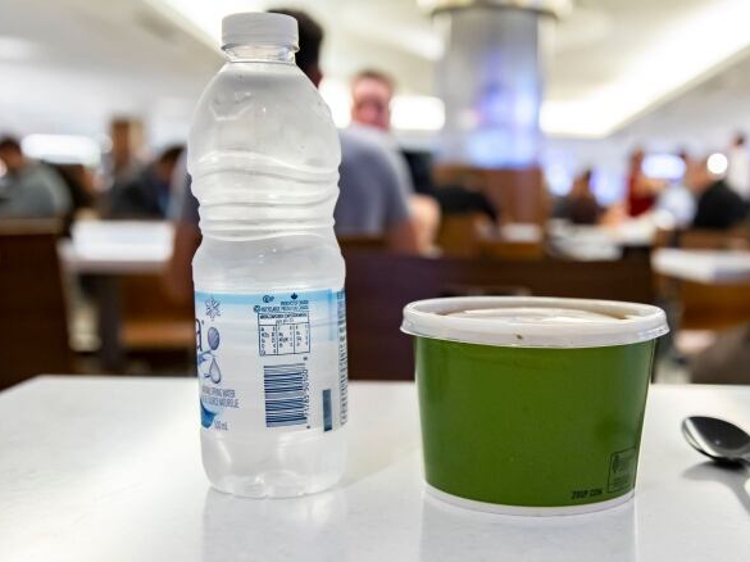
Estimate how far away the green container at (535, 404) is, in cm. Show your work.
Edge pixels: (400, 329), (669, 329)
Actual size ≈ 17.7 cm
Size in pixels = 669 - 400 = 269 px
Focal length ≈ 800 px
Depth = focal length · actual size / size in pixels = 800 · 17.7 / 269 = 52.6 cm
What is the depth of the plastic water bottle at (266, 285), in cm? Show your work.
Edge pixels: (254, 12), (278, 498)
Actual size ≈ 34.9 cm
Size in pixels = √((278 - 254)² + (498 - 12)²) = 487 px
Depth = focal length · actual size / size in pixels = 800 · 34.9 / 487 = 57.3 cm
